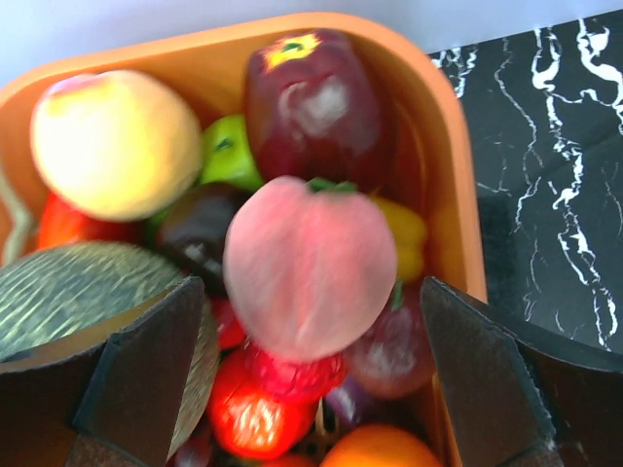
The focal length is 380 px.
**Would swinging the camera left bring the peach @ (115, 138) closer to the middle of the image?
A: no
B: yes**
B

**Which direction, left or right in the image, do you nudge the peach to move it farther from the orange fruit @ (375, 445)?
A: right
B: left**
B

**A robot must accept the correct claim about distance to the camera. Which does it accept: the orange fruit @ (375, 445) is nearer or the red fruit @ (310, 260) is nearer?
A: the orange fruit is nearer
B: the red fruit is nearer**
B

